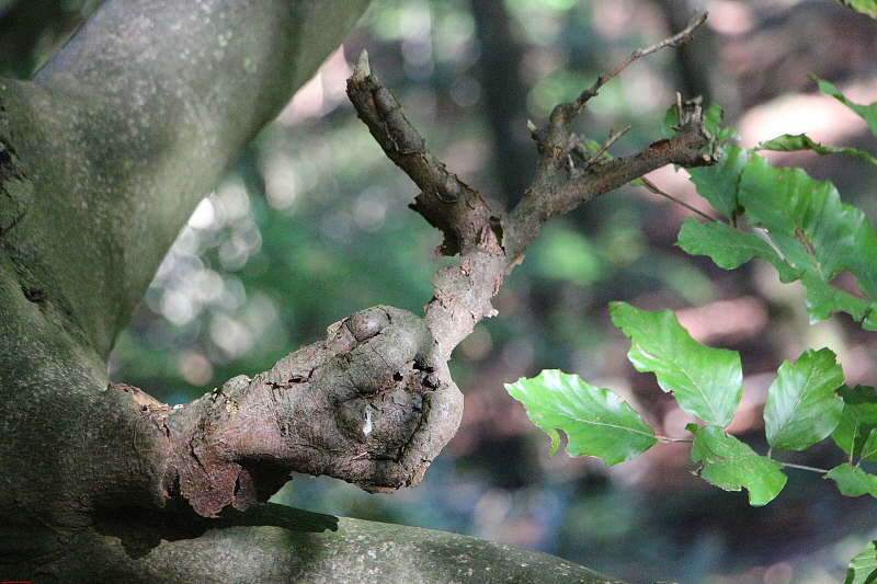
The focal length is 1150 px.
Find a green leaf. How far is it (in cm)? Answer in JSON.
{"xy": [583, 416], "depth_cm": 58.0}
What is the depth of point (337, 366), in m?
0.536
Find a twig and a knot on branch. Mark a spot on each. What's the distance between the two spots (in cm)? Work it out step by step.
Twig: pixel (640, 54), depth ≈ 64.6 cm
Knot on branch: pixel (320, 415), depth ≈ 53.0 cm
Gap across the image ≈ 25.4 cm
Depth gap = 64.6 − 53.0 = 11.6 cm
Distance = √(gap across the image² + depth gap²) = √(25.4² + 11.6²) = 27.9 cm
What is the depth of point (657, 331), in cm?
60.2
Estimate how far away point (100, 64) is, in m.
0.719
